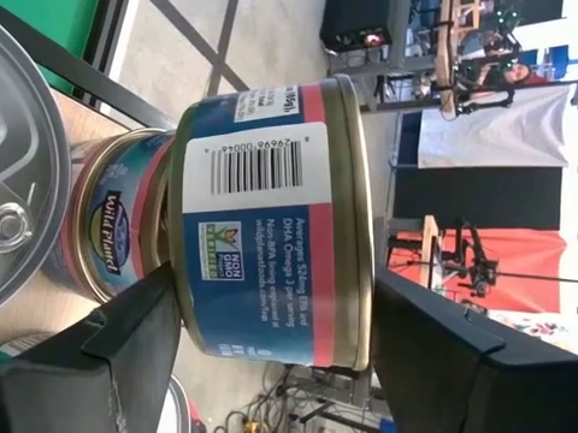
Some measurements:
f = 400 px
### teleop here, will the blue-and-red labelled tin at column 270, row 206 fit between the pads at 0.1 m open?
yep

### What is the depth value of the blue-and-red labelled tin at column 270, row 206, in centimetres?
8.7 cm

